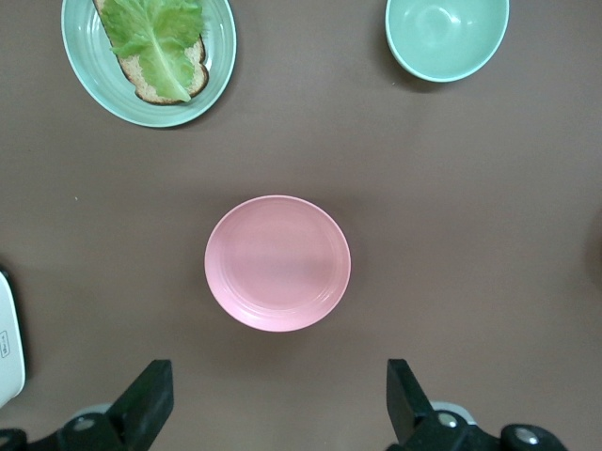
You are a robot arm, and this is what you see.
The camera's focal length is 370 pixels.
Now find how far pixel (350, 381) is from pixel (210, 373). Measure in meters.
Roughly 0.221 m.
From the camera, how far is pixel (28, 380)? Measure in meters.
It's roughly 0.568 m from the lens.
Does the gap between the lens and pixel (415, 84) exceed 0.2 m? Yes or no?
yes
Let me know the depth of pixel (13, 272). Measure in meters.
Approximately 0.521 m.
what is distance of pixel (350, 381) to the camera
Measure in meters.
Pixel (350, 381) sits about 0.574 m away.
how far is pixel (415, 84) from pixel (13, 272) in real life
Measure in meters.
Looks like 0.614 m.
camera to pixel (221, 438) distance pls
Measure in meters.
Around 0.600 m.
